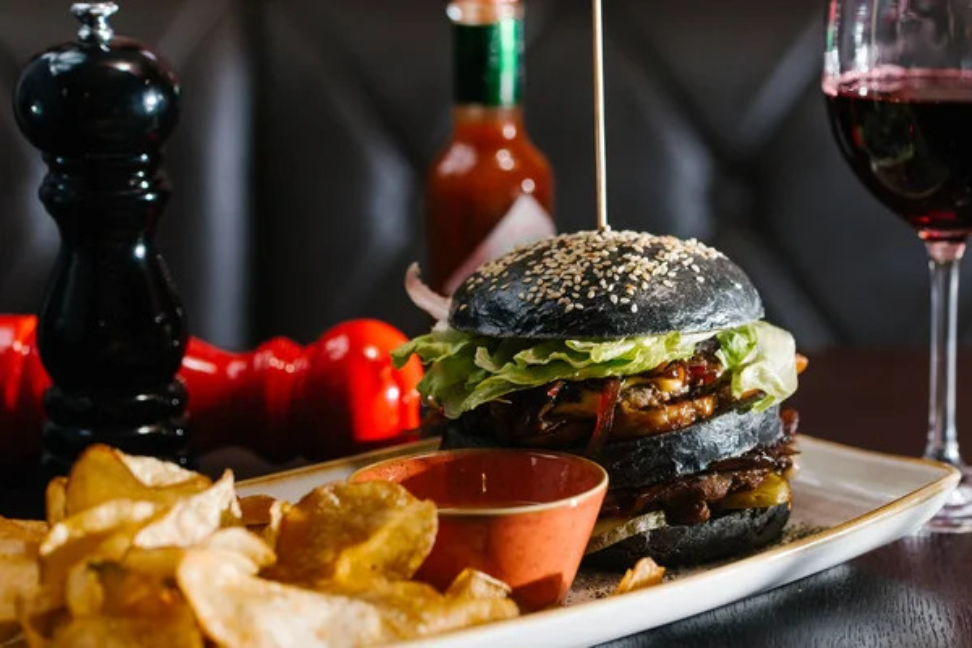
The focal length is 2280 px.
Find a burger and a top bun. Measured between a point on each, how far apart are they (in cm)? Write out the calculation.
Burger: at (626, 386), depth ≈ 74.2 cm
Top bun: at (605, 289), depth ≈ 74.2 cm
Offset in the image plane ≈ 3.2 cm
Depth offset = 74.2 - 74.2 = 0.0 cm
Distance = √(offset in the image plane² + depth offset²) = √(3.2² + 0.0²) = 3.2 cm
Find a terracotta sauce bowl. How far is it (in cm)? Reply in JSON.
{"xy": [504, 514], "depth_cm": 65.1}
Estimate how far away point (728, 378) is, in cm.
76.2
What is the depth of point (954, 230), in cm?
83.7
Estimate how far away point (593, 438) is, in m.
0.733
